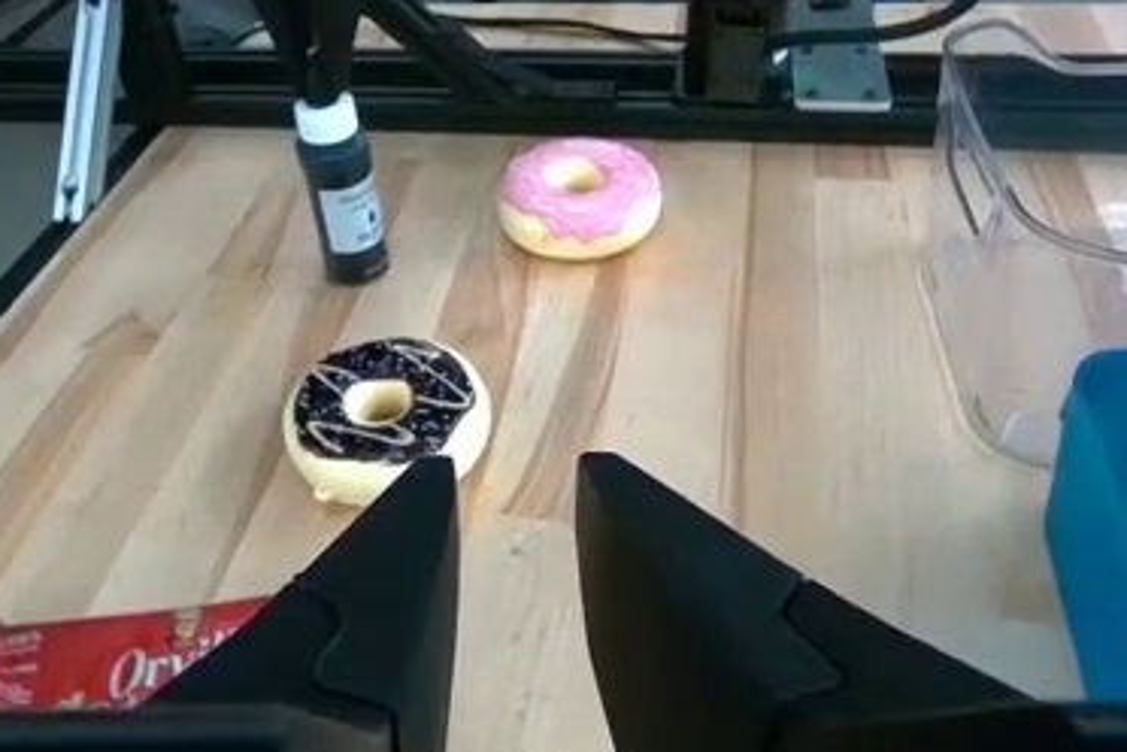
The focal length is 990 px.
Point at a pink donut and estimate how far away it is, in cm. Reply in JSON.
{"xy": [586, 207], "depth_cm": 48.4}
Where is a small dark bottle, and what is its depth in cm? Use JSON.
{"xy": [331, 141], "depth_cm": 44.9}
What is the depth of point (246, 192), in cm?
57.6
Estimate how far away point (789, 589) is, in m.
0.073
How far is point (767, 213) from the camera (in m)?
0.505
